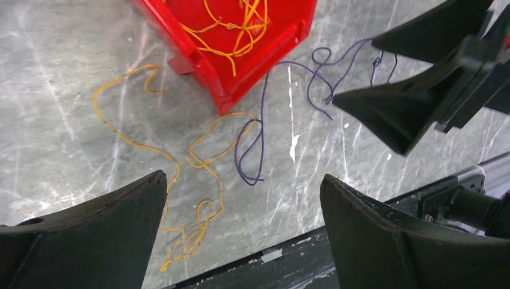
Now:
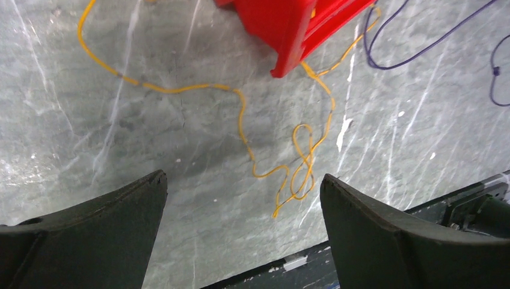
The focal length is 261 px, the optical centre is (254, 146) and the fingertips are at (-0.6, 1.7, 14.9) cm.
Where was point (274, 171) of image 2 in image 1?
[239, 181]
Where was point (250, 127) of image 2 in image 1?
[213, 150]
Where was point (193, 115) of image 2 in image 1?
[170, 147]
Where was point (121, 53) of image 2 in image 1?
[117, 113]
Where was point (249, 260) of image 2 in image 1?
[230, 253]
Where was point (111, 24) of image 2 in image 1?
[110, 97]
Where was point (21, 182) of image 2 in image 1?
[61, 201]
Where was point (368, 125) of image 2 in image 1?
[316, 138]
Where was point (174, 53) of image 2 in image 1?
[152, 108]
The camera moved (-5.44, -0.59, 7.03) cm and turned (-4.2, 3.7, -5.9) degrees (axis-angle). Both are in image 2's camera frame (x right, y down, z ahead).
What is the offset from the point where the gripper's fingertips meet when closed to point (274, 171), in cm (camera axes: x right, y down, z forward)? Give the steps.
Same point in image 1: (239, 181)
Lens distortion: small
Corrected for the turn = (239, 181) rotated by (4.2, -3.7, 5.9) degrees = (220, 159)
Disparity in x = 220 - 274 = -54 px
Pixels from centre = 220 - 254 = -34 px
Depth = (focal length · move right - pixels from centre · move ahead) / disparity = (261 · (-5.44) - (-34) · 7.03) / (-54) = (-1419.84 - (-239.02)) / (-54) = -1180.82 / (-54) = 21.9 cm
Right of the camera = (x - centre x) · depth / focal length = (274 - 254) · 21.9 / 261 = 1.7 cm
Down from the camera = (y - centre y) · depth / focal length = (171 - 146) · 21.9 / 261 = 2.1 cm
Offset = (right, down, depth) - fingertips = (1.7, 2.1, 21.9) - (-0.6, 1.7, 14.9) = (2.3, 0.4, 7.0) cm
If I closed now, would that point be between the fingertips? no
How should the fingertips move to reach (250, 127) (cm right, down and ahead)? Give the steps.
Same point in image 1: (213, 150)
Lens distortion: small
Corrected for the turn = (213, 150) rotated by (4.2, -3.7, 5.9) degrees = (196, 126)
Disparity in x = 196 - 250 = -54 px
Pixels from centre = 196 - 254 = -58 px
Depth = (focal length · move right - pixels from centre · move ahead) / disparity = (261 · (-5.44) - (-58) · 7.03) / (-54) = (-1419.84 - (-407.74)) / (-54) = -1012.1 / (-54) = 18.7 cm
Right of the camera = (x - centre x) · depth / focal length = (250 - 254) · 18.7 / 261 = -0.3 cm
Down from the camera = (y - centre y) · depth / focal length = (127 - 146) · 18.7 / 261 = -1.4 cm
Offset = (right, down, depth) - fingertips = (-0.3, -1.4, 18.7) - (-0.6, 1.7, 14.9) = (0.3, -3.1, 3.8) cm
If I closed now, would that point be between the fingertips? no
